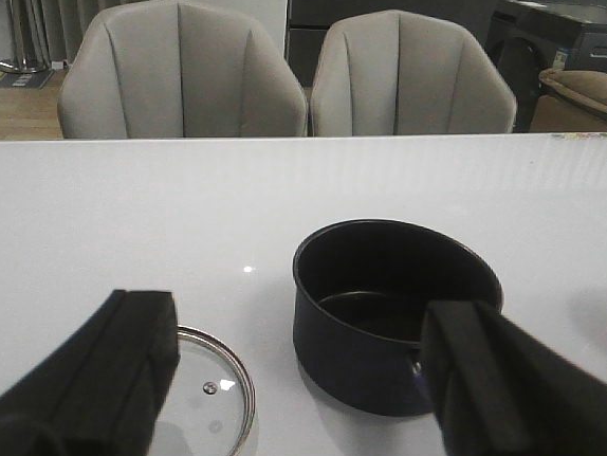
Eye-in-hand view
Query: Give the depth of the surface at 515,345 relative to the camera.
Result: ~89 mm
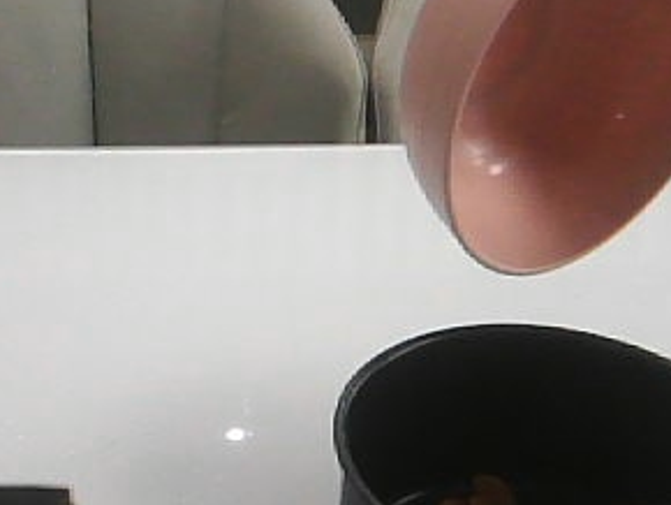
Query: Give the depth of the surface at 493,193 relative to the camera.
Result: ~394 mm
